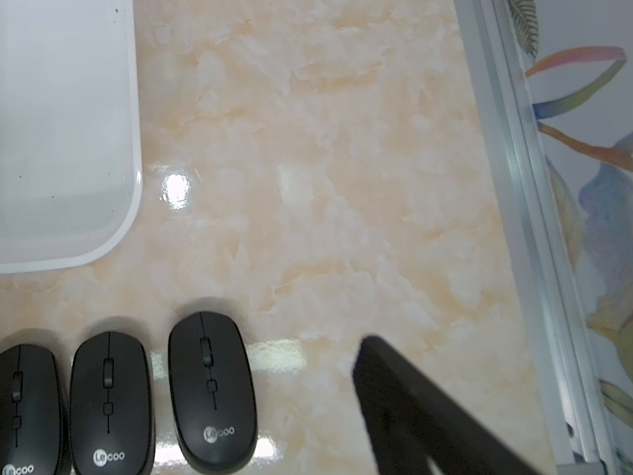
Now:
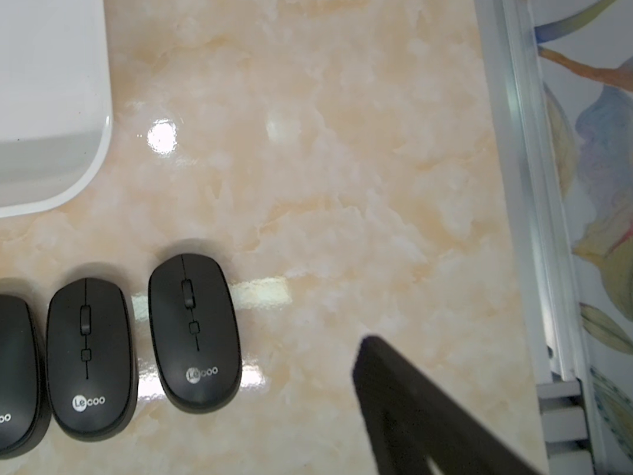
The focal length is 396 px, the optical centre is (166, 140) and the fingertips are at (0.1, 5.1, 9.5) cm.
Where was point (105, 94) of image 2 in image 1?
[135, 159]
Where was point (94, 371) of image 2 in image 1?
[114, 425]
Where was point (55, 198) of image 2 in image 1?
[86, 255]
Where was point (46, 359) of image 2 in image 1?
[69, 411]
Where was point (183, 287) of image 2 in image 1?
[201, 344]
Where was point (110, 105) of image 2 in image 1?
[140, 168]
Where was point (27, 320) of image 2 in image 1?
[53, 371]
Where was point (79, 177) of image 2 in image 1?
[110, 236]
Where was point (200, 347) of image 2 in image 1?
[217, 406]
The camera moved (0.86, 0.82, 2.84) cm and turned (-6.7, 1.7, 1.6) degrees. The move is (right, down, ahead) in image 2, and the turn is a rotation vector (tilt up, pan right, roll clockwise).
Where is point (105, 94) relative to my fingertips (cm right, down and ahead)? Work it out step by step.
Same point in image 1: (135, 159)
Lens distortion: small, but non-square pixels can throw off triangulation
Depth: about 23.2 cm
Right of the camera: about -3.6 cm
Down from the camera: about -2.5 cm
From the fingertips = (right, down, depth) - fingertips = (-3.6, -2.5, 23.2) - (0.1, 5.1, 9.5) = (-3.7, -7.6, 13.7) cm
Between the fingers? no
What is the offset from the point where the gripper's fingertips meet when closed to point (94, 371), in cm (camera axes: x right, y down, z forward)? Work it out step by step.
Same point in image 1: (114, 425)
Lens distortion: small
Without the rotation = (114, 425) rotated by (6.7, -1.7, -1.6) degrees = (113, 362)
Parallax in x = 113 - 94 = 19 px
Pixels from centre = 113 - 166 = -53 px
Depth = (focal length * move right - pixels from centre * move ahead) / parallax = (396 * 0.86 - (-53) * 2.84) / 19 = (340.56 - (-150.52)) / 19 = 491.08 / 19 = 25.8 cm
Right of the camera: about -4.7 cm
Down from the camera: about 14.1 cm
From the fingertips = (right, down, depth) - fingertips = (-4.7, 14.1, 25.8) - (0.1, 5.1, 9.5) = (-4.8, 9.0, 16.3) cm
Between the fingers? no
